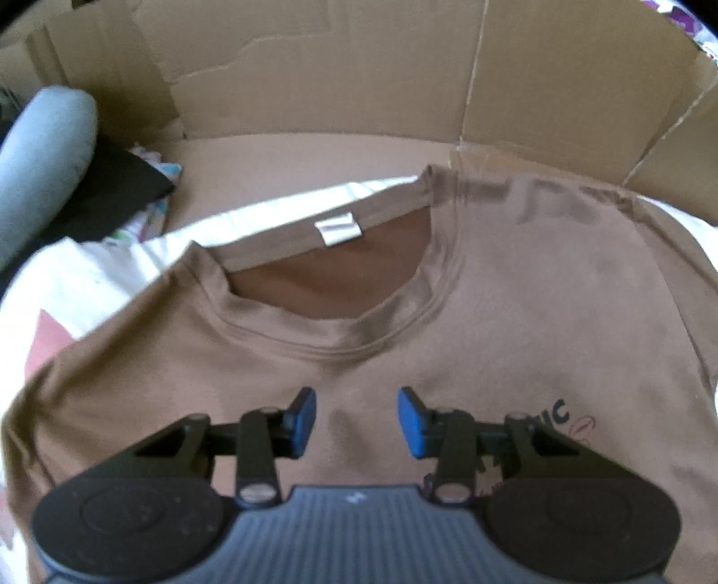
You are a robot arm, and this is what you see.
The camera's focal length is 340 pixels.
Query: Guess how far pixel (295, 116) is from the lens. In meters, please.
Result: About 0.291 meters.
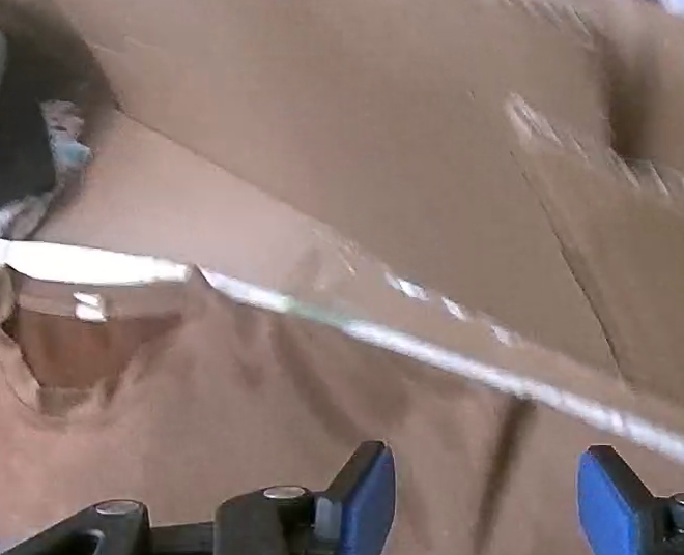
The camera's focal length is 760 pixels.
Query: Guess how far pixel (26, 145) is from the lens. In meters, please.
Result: About 0.650 meters.
